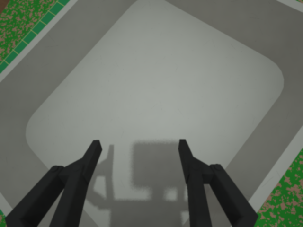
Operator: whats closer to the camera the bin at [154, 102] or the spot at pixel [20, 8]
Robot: The bin at [154, 102].
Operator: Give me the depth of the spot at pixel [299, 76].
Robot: 13.5 cm.
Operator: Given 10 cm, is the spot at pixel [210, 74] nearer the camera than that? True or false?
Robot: False.
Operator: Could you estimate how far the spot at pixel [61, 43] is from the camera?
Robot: 15.5 cm.
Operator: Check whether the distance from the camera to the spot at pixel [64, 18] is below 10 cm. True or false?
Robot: False.
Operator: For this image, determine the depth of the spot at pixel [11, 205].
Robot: 10.9 cm.
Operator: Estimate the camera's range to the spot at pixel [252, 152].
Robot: 12.3 cm.
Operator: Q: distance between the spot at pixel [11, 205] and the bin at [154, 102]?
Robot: 16.1 cm.
